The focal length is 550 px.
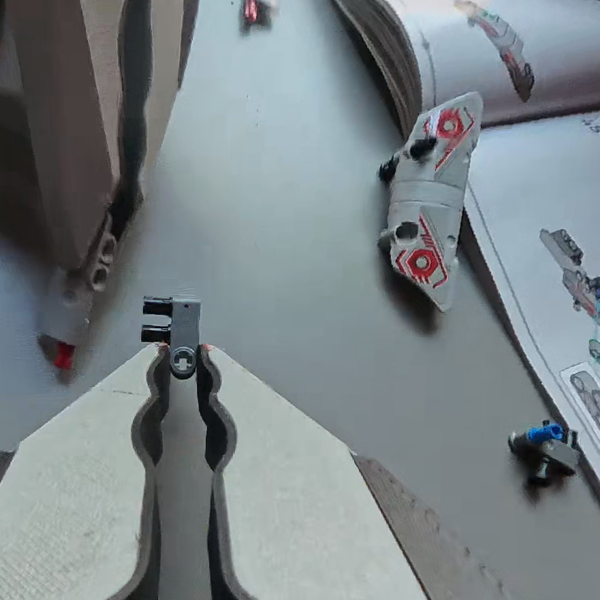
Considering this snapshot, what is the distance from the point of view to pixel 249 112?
0.744 feet

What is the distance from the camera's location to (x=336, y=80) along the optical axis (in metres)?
0.25

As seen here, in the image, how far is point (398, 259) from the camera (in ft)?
0.69

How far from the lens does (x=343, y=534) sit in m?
0.08

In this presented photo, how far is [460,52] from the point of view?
0.25m

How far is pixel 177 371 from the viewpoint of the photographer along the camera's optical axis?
0.457 ft

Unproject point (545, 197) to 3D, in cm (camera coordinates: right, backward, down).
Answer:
(9.3, -25.8, -3.7)

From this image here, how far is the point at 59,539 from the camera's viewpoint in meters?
0.07

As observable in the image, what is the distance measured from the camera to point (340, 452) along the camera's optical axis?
0.10 metres

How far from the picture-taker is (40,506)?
0.241ft

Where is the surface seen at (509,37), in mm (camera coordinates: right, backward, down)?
(78, -269, -101)
